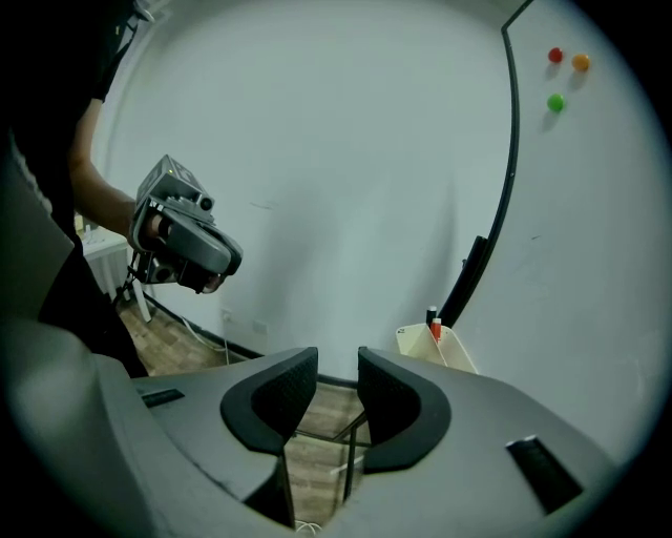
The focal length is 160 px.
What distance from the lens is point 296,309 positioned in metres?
0.798

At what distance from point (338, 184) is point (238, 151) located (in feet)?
1.639

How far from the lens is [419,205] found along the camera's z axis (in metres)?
0.578

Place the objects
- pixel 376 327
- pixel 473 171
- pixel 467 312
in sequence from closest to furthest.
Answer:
1. pixel 467 312
2. pixel 473 171
3. pixel 376 327

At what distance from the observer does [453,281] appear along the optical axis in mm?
662

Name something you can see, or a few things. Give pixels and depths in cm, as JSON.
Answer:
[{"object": "black-capped whiteboard marker", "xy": [429, 314], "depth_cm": 23.6}]

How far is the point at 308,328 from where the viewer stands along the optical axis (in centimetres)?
83.4

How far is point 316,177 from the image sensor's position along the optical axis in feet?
1.915

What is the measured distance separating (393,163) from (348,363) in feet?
3.544

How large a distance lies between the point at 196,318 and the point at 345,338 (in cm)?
111.5

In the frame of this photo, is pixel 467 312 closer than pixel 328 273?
Yes

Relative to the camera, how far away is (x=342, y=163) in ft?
1.828

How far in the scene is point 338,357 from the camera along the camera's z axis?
0.893 meters

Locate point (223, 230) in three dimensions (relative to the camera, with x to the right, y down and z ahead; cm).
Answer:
(-57.6, -18.8, 69.5)

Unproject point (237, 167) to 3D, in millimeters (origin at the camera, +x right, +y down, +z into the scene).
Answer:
(-454, -461, 589)

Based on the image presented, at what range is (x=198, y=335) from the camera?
96.1 centimetres

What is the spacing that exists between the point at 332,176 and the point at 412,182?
1.047 feet

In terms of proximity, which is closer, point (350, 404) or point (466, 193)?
point (466, 193)
